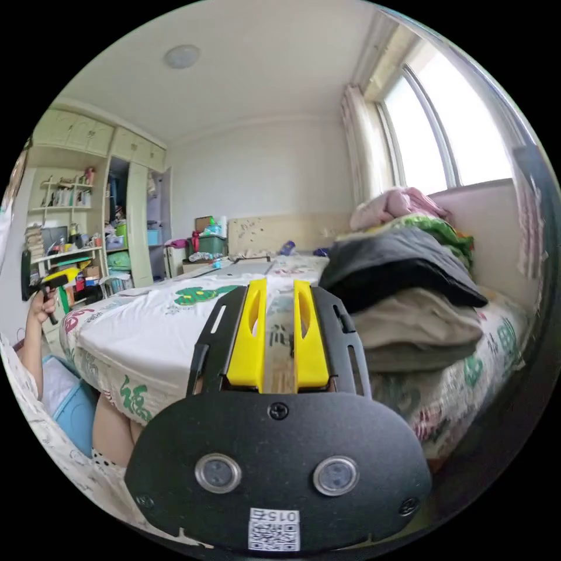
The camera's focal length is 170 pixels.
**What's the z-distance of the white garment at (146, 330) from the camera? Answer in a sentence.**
Judging by eye, the white garment at (146, 330) is 0.36 m from the camera.

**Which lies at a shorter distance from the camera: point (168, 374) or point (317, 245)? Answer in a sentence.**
Of point (168, 374) and point (317, 245), the one in front from the camera's view is point (168, 374).

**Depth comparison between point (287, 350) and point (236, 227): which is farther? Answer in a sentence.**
As for point (287, 350) and point (236, 227), the farther away is point (236, 227).

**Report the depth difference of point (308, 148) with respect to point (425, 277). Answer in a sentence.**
Compared with point (425, 277), point (308, 148) is farther from the lens by 2.29 m.

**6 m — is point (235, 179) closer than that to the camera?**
yes

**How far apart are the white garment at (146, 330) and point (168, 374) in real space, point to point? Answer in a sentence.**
A straight line from the white garment at (146, 330) to point (168, 374) would be 0.20 m long.

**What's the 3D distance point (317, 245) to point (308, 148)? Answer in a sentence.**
The distance of point (317, 245) from point (308, 148) is about 1.87 m.

